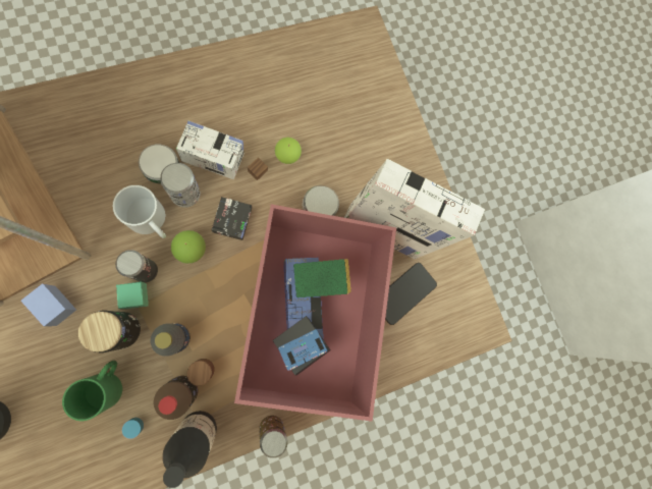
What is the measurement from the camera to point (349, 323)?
103.6cm

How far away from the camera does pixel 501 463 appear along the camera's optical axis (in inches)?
68.44

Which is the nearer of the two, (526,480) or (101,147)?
(101,147)

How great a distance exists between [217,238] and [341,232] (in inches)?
11.27

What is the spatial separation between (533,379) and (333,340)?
1.190 meters

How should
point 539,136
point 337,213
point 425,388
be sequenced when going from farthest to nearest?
point 539,136 > point 425,388 > point 337,213

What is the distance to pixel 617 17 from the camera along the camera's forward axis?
2.200 metres

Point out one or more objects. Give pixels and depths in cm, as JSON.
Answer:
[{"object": "mug", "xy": [91, 394], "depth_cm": 92.9}, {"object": "bottle", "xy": [174, 397], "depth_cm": 81.8}, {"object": "can", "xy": [272, 437], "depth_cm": 84.8}]

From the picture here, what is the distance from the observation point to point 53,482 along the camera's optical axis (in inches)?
35.25

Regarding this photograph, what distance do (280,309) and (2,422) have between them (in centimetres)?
58.2

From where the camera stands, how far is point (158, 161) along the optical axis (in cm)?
100.2

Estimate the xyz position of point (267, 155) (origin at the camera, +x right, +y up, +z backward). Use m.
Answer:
(-0.142, 0.215, -1.080)

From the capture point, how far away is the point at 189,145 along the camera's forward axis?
974mm

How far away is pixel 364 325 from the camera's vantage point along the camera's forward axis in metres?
1.010

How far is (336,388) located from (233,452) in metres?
0.257

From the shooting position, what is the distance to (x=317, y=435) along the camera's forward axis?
1650 millimetres

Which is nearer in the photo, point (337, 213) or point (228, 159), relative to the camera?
point (228, 159)

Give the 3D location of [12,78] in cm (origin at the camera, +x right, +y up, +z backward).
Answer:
(-119.0, 62.9, -169.8)
